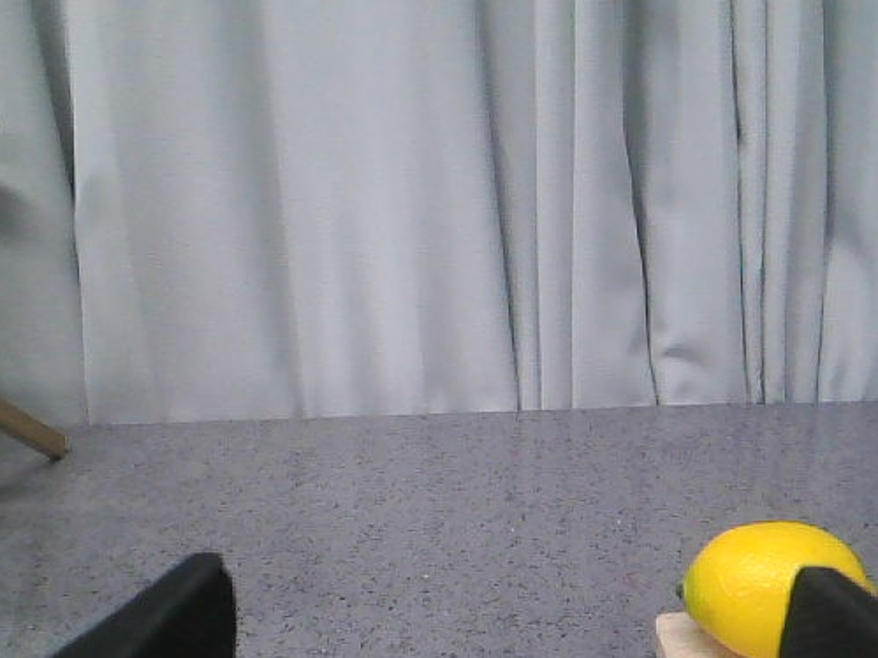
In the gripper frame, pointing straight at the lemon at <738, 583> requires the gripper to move down.
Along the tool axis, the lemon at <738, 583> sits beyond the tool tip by 24.3 centimetres.
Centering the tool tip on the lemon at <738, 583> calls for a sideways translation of 10.7 centimetres to the right.
